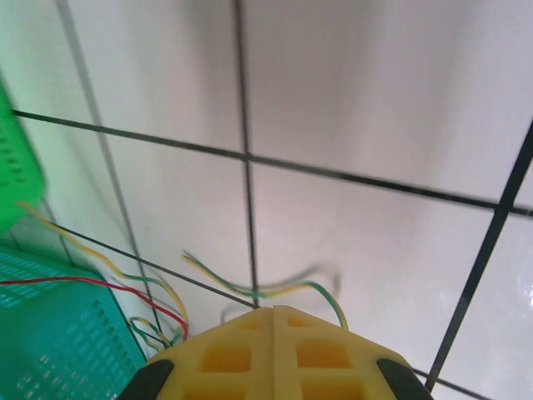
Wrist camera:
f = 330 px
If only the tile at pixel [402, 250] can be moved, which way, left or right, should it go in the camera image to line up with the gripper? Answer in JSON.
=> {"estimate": "left"}
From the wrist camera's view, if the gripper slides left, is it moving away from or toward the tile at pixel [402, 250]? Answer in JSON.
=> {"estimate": "away from"}
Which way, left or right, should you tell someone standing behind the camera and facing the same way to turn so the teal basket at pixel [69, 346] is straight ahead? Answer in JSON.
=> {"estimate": "left"}
